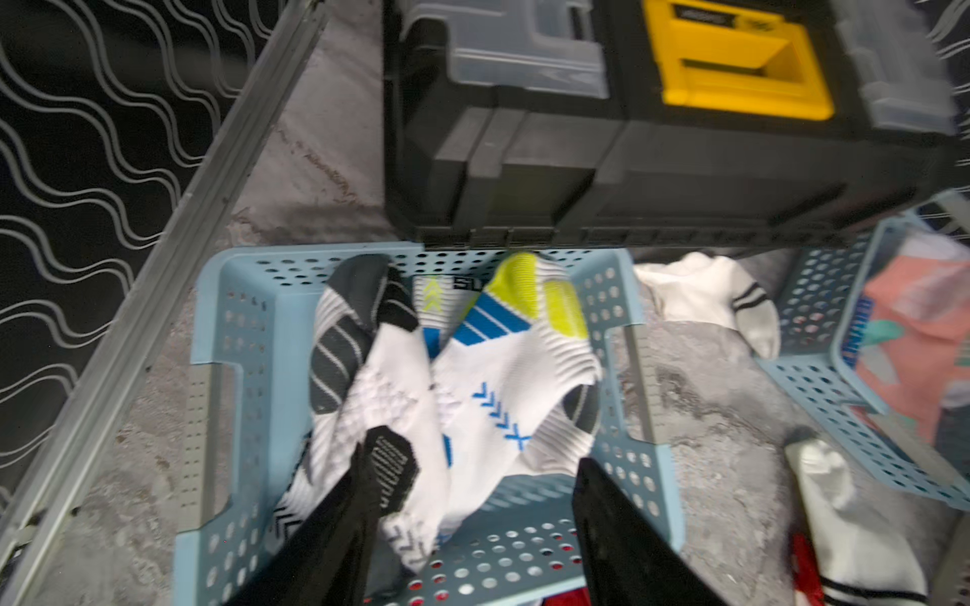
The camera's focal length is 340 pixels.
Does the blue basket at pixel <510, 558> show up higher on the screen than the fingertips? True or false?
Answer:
False.
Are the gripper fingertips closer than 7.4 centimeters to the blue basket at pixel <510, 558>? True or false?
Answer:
False.
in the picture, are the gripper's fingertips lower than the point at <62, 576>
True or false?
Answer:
False.
